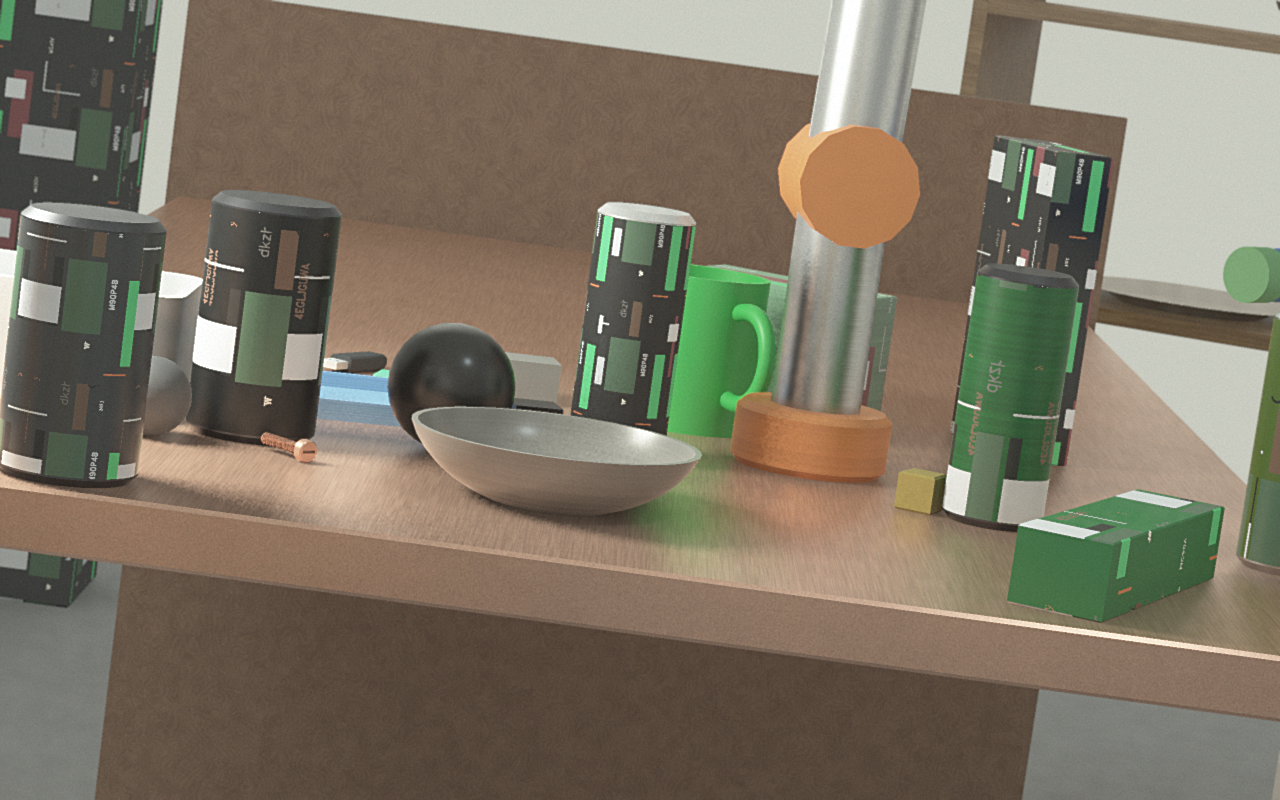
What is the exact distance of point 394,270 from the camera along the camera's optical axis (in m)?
2.631

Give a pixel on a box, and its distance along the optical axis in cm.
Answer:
[1114, 554], 160.1 cm

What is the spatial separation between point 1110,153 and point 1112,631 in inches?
55.64

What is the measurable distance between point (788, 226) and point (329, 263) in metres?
1.226

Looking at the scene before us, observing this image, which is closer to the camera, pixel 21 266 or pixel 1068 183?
pixel 21 266

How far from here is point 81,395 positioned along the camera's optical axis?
1579 mm

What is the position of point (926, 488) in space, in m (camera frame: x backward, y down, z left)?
(-1.837, 0.046, -0.150)

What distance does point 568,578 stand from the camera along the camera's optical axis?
1.580 metres

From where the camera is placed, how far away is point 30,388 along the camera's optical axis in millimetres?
1582

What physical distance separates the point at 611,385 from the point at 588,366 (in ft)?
0.058

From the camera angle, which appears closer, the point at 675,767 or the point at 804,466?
the point at 804,466

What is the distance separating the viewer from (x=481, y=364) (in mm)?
1804

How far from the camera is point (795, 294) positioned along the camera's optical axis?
1916mm

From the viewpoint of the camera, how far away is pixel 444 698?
9.920 ft

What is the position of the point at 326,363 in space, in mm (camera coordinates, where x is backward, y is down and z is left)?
(-2055, -21, 183)

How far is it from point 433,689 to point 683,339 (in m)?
1.080

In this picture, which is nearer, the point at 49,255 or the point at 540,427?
the point at 49,255

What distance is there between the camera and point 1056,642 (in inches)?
62.26
